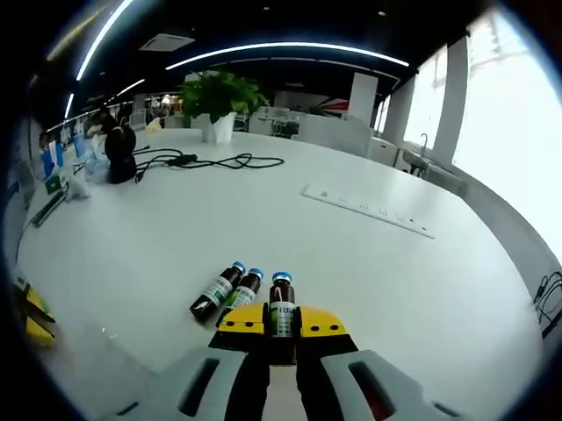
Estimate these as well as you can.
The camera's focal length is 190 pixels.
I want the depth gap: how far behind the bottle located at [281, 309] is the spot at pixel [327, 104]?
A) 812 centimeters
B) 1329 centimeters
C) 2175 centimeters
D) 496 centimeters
D)

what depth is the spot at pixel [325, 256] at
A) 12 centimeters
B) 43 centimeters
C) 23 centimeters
C)

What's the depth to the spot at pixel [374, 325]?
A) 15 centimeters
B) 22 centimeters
A)

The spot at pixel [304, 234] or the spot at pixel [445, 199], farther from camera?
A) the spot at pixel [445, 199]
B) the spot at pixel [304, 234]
A)

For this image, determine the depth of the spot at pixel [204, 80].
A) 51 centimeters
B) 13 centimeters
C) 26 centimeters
A)

